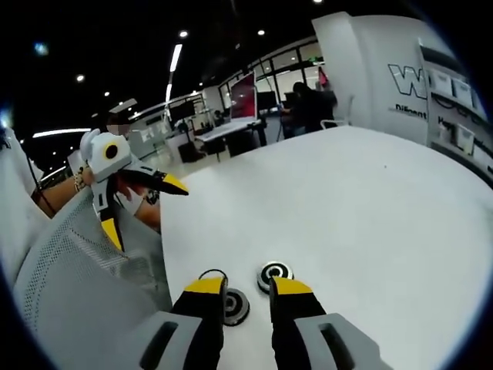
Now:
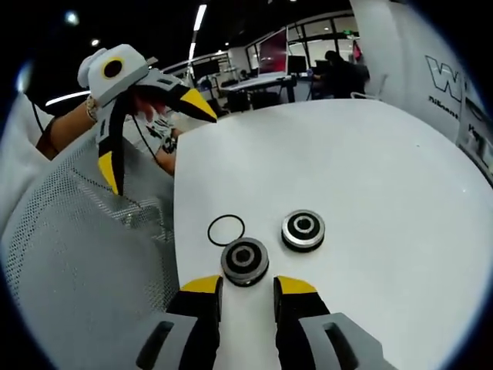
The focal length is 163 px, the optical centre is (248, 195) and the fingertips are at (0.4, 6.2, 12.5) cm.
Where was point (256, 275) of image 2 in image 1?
[240, 316]
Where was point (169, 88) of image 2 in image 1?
[151, 173]
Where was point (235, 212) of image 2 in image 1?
[218, 266]
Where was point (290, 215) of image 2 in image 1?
[263, 266]
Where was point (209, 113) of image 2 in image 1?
[187, 188]
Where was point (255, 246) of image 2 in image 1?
[236, 295]
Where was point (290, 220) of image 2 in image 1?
[262, 271]
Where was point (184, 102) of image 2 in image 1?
[165, 183]
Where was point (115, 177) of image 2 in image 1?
[119, 240]
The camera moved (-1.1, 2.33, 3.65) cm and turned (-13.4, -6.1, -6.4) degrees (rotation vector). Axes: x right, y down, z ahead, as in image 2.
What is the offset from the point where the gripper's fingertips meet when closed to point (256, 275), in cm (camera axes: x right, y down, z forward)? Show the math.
Same point in image 1: (240, 316)
Lens distortion: too large to triangulate
Depth by eye ≈ 12.1 cm
Right of the camera ≈ 0.7 cm
Down from the camera ≈ 6.4 cm
Offset = (right, down, depth) − fingertips = (0.7, 6.4, 12.1) − (0.4, 6.2, 12.5) = (0.3, 0.2, -0.4) cm
Between the fingers? yes
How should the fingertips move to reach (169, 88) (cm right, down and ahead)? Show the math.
Same point in image 1: (151, 173)
Lens distortion: too large to triangulate
Depth by eye ≈ 13.7 cm
Right of the camera ≈ -8.9 cm
Down from the camera ≈ -12.0 cm
Offset = (right, down, depth) − fingertips = (-8.9, -12.0, 13.7) − (0.4, 6.2, 12.5) = (-9.3, -18.2, 1.2) cm
Between the fingers? no
